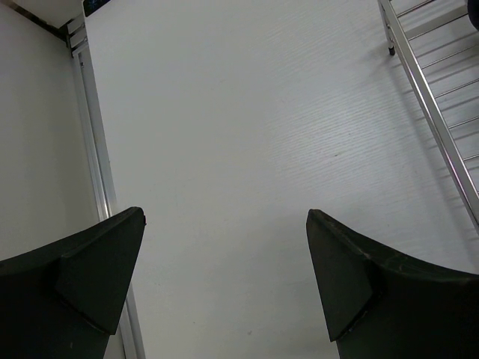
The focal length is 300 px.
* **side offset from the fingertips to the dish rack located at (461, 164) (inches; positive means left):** -5.6
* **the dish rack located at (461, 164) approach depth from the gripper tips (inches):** 1.5
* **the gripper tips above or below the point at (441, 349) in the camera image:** above
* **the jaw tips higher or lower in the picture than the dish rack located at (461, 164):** lower
